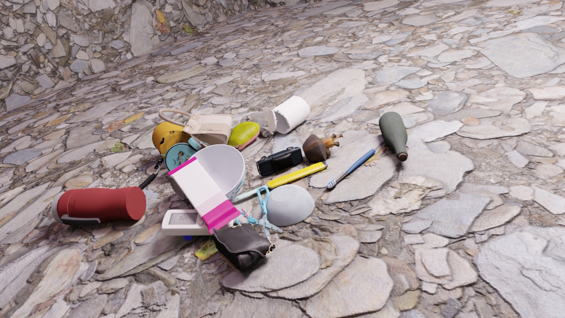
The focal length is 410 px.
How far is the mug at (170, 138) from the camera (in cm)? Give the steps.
Edges: (153, 143), (183, 127)
Physical size parallel to the image plane ≈ 9.7 cm
Size in the image = √((183 − 153)² + (143 − 127)²) = 34 px
Distance = focal length × physical size ÷ size in the image = 410 × 9.7 ÷ 34 = 117.0 cm
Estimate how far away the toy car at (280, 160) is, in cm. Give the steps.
Edges: (257, 169), (302, 153)
Physical size parallel to the image plane ≈ 11.1 cm
Size in the image = √((302 − 257)² + (169 − 153)²) = 48 px
Distance = focal length × physical size ÷ size in the image = 410 × 11.1 ÷ 48 = 94.8 cm
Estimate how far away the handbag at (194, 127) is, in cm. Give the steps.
Edges: (159, 116), (232, 123)
Physical size parallel to the image plane ≈ 20.4 cm
Size in the image = √((232 − 159)² + (123 − 116)²) = 73 px
Distance = focal length × physical size ÷ size in the image = 410 × 20.4 ÷ 73 = 114.6 cm
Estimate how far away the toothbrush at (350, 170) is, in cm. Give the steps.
Edges: (326, 188), (375, 150)
Physical size parallel to the image plane ≈ 13.4 cm
Size in the image = √((375 − 326)² + (188 − 150)²) = 62 px
Distance = focal length × physical size ÷ size in the image = 410 × 13.4 ÷ 62 = 88.6 cm
